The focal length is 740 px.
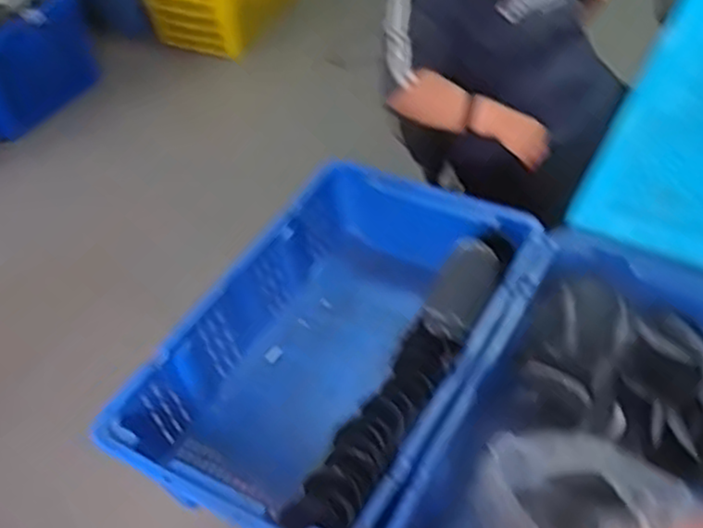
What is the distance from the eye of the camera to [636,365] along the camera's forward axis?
3.833 ft

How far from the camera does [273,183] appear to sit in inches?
74.43

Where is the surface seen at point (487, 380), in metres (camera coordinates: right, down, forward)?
(0.200, 0.171, 1.068)

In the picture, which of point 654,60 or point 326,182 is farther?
point 654,60

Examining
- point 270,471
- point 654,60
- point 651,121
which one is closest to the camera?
point 270,471

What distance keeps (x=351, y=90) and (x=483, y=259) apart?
2.932 ft

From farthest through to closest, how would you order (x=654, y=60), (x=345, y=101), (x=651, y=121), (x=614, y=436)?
(x=345, y=101) → (x=654, y=60) → (x=651, y=121) → (x=614, y=436)

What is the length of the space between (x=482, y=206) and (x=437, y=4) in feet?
1.689

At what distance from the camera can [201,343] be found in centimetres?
120.2

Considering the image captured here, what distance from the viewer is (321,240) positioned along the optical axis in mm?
1397

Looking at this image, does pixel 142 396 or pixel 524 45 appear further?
pixel 524 45

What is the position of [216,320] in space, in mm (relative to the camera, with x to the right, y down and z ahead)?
(-227, 96, 1247)

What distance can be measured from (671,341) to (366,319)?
53.9 cm

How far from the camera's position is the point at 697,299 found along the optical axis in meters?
1.144

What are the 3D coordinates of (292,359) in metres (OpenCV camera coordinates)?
(-0.106, 0.172, 1.324)

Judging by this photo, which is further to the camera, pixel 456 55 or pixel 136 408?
pixel 456 55

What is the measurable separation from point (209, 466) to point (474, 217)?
624 millimetres

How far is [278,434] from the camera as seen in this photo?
130.1 cm

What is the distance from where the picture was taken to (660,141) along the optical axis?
143.2 cm

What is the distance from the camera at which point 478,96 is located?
1498 mm

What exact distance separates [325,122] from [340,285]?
63.5 centimetres

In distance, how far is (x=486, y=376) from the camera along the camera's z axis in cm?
106.3

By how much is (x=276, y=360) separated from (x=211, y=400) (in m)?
0.133
